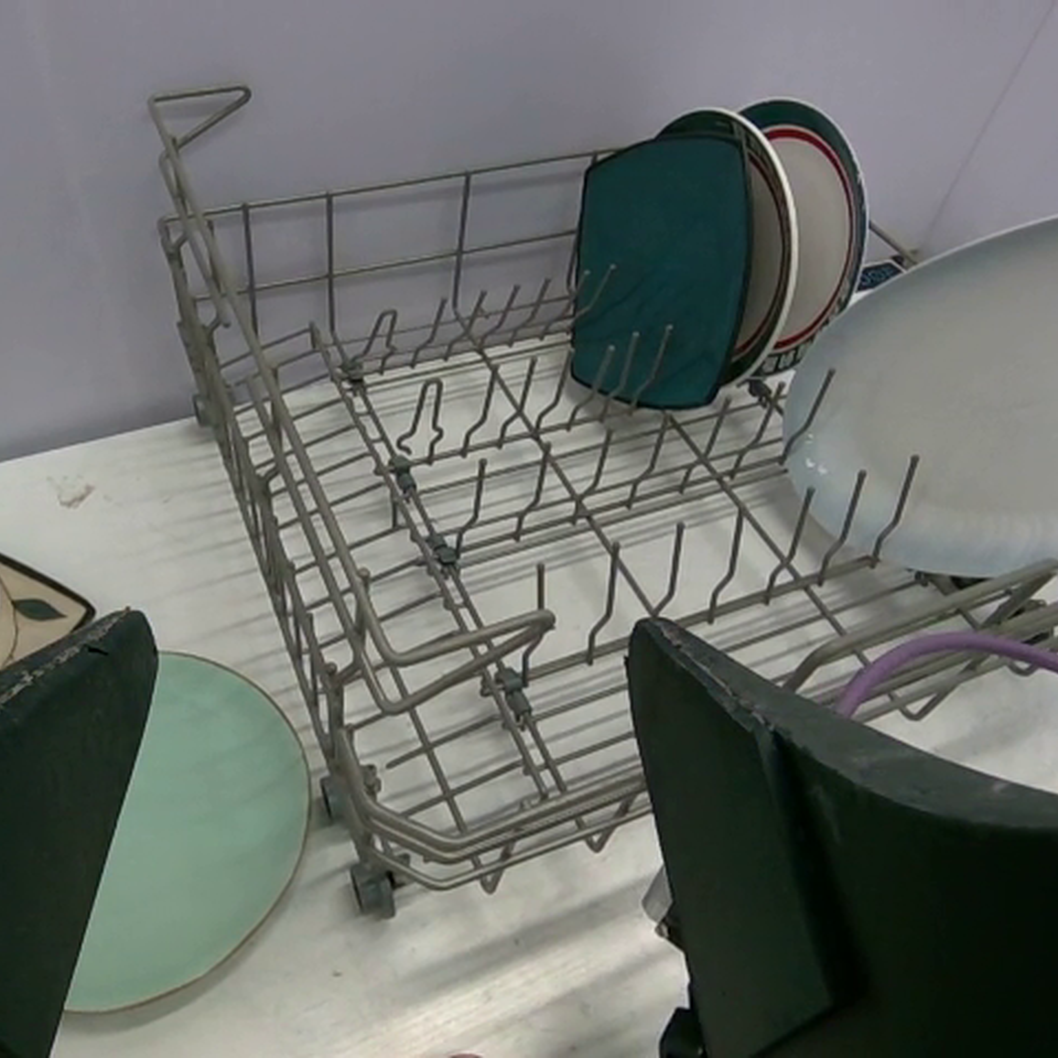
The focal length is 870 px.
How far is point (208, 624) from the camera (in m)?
0.570
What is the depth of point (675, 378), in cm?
60.9
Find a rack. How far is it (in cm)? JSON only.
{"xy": [466, 519], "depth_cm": 62.5}
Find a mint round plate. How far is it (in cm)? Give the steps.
Pixel: (210, 832)
Opposite edges: (166, 993), (249, 684)
Span in pixels = sqrt((249 - 166)^2 + (993 - 684)^2) = 320 px
Physical span ≈ 17.2 cm
Depth = focal length * physical span / span in pixels = 870 * 17.2 / 320 = 46.8 cm
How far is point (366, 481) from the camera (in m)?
0.641
